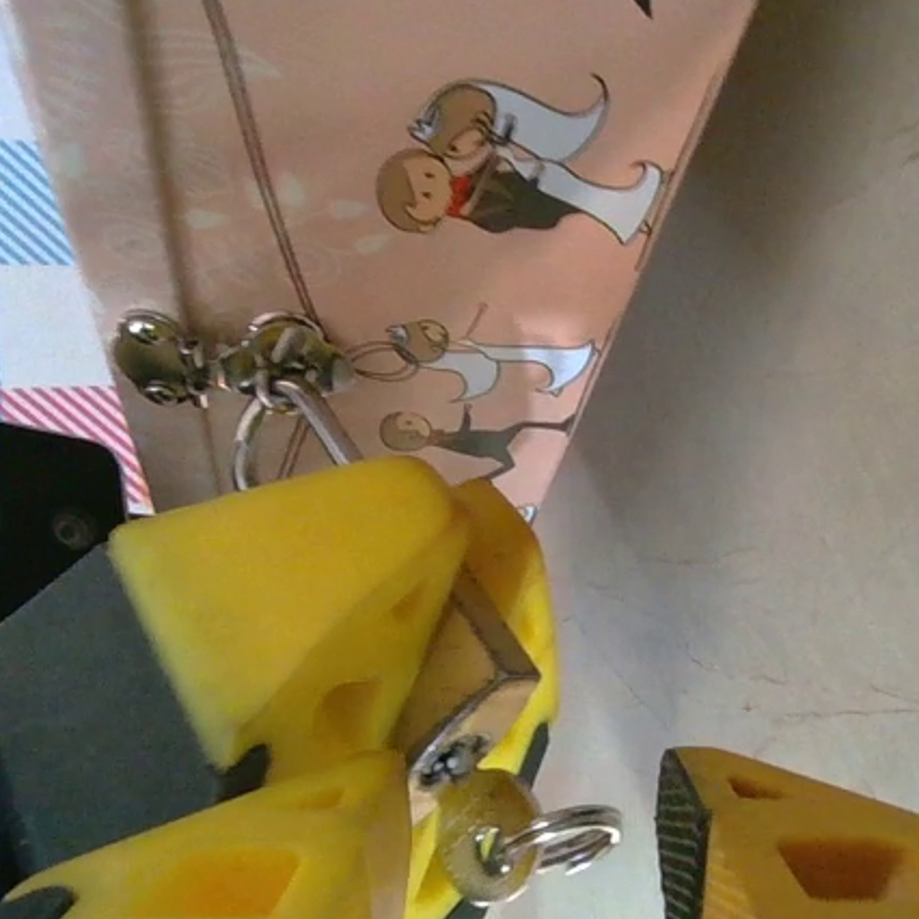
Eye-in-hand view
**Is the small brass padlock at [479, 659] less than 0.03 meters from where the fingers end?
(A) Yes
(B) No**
(A) Yes

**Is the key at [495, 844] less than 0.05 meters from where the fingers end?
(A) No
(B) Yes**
(B) Yes

